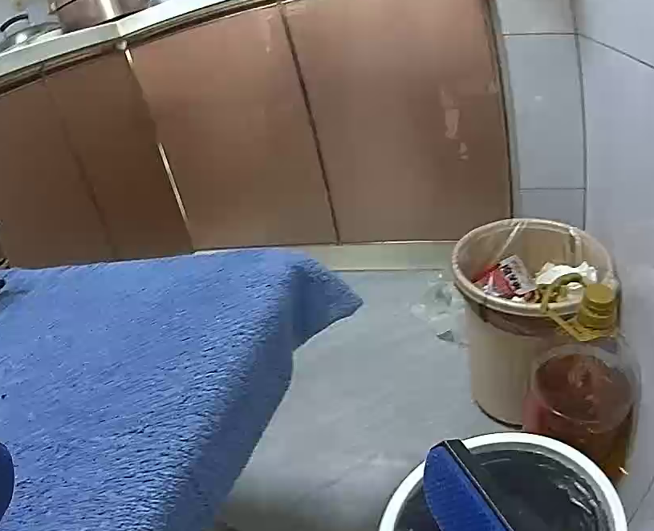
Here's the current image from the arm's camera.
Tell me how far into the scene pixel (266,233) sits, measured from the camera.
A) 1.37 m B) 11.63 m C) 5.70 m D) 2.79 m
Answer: A
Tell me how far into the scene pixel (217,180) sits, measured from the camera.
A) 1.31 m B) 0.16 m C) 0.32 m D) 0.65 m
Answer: A
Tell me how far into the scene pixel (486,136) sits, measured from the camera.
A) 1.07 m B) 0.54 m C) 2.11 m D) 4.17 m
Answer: A
